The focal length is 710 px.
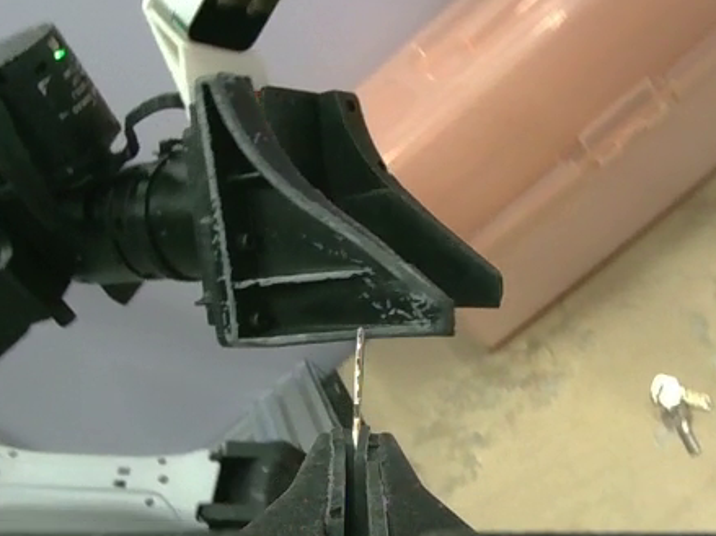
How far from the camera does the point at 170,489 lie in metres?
0.48

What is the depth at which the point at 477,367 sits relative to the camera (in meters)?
0.64

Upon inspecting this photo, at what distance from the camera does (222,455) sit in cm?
49.8

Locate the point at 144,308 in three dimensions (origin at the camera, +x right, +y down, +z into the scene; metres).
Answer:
(-0.223, 0.043, 0.742)

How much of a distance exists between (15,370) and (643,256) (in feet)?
2.05

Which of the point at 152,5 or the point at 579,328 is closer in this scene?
the point at 152,5

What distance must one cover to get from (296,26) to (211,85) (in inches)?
17.47

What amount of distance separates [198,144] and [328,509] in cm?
19.8

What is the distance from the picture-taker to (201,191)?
270mm

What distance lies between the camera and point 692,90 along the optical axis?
0.55m

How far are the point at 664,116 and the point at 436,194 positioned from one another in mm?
188

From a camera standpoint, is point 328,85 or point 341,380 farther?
point 341,380

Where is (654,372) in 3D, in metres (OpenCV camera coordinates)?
(0.219, 0.077, 0.515)

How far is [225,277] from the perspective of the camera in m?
0.26

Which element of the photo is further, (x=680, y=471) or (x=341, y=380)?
(x=341, y=380)

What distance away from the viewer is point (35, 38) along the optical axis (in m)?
0.29

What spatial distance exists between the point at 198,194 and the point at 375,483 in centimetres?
19.1

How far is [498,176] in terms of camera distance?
549 millimetres

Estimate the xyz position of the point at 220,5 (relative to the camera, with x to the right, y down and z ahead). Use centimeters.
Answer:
(-5.3, -10.1, 27.7)

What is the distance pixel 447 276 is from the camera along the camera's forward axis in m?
0.30

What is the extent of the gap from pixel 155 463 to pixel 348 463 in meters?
0.42

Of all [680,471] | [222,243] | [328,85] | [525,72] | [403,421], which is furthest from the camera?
[328,85]

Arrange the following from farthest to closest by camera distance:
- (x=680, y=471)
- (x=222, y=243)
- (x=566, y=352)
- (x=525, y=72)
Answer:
(x=566, y=352), (x=525, y=72), (x=680, y=471), (x=222, y=243)
